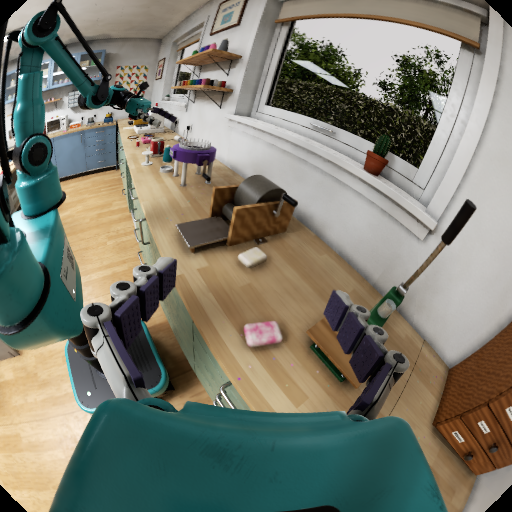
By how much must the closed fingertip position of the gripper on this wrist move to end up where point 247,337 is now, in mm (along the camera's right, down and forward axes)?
(-19, 164, 305)

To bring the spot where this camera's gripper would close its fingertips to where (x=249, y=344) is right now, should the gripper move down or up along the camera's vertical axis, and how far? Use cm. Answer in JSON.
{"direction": "down", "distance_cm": 17.8}

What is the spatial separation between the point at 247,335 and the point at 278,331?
7.7cm

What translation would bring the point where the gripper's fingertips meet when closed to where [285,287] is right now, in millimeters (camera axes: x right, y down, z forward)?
(92, 73, 479)

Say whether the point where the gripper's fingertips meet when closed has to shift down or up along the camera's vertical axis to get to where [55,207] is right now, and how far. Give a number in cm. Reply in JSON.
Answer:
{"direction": "up", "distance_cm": 16.0}

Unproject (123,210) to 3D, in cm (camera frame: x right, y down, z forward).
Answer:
(-157.7, -54.2, 207.4)

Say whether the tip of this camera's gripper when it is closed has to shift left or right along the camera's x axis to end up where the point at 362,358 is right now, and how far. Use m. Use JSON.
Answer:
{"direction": "right", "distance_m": 0.059}

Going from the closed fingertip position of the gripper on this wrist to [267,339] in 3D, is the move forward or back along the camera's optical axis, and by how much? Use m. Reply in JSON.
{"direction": "forward", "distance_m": 0.307}

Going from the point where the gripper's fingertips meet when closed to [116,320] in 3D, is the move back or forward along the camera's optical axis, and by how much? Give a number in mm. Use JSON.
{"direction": "back", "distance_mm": 75}

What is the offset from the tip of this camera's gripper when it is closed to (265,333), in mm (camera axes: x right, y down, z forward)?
(24, 159, 318)

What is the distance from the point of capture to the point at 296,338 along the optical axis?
500mm

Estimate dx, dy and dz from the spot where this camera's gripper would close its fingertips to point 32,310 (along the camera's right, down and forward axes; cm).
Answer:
(-37.1, 6.7, 4.2)

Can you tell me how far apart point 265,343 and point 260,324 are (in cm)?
4.9

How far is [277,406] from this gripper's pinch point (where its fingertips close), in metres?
0.37

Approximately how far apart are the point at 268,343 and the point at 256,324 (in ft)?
0.18

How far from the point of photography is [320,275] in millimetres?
708

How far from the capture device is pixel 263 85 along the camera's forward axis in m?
1.01

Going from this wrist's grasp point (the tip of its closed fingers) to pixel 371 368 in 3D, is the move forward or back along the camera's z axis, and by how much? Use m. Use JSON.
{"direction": "back", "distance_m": 0.064}

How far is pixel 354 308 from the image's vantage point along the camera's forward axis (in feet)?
0.40

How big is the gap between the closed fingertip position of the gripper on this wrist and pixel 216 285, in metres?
0.44
